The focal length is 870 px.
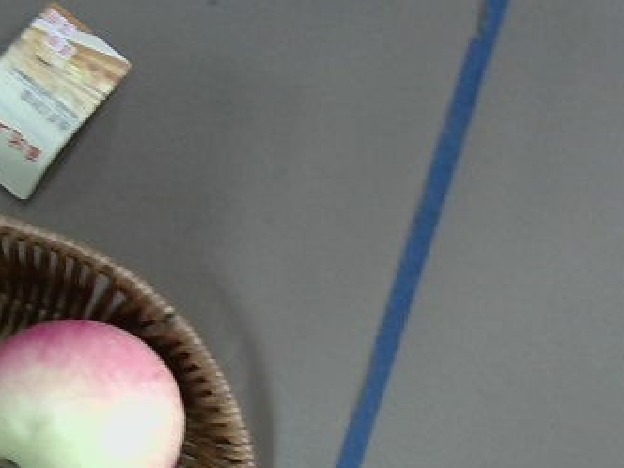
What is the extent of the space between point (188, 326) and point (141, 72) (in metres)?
0.10

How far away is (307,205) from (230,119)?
4.7cm

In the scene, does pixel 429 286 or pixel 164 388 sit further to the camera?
pixel 429 286

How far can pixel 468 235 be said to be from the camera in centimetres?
35.7

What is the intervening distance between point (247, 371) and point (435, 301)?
0.270 ft

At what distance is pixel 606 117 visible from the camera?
357 mm

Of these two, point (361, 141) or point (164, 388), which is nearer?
point (164, 388)

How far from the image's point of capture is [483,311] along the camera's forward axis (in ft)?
1.17

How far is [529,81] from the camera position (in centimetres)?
35.6

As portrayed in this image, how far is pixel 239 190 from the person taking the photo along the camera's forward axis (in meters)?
0.36

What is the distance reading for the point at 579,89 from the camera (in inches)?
14.03

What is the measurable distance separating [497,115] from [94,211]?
0.547ft

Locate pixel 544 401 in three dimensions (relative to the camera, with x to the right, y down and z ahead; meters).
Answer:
(0.095, 0.069, 0.357)

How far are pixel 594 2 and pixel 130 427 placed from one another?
0.794ft

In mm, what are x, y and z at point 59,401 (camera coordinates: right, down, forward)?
(-86, 56, 287)

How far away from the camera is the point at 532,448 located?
357 mm

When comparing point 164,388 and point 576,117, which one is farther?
point 576,117

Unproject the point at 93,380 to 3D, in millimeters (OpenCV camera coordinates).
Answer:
(-76, 51, 294)

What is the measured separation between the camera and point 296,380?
35.6cm

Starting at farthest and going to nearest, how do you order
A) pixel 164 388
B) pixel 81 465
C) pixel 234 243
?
pixel 234 243
pixel 164 388
pixel 81 465

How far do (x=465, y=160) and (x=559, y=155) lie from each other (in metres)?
0.04

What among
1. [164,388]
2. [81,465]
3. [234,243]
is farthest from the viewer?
[234,243]

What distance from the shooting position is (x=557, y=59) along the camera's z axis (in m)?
0.36
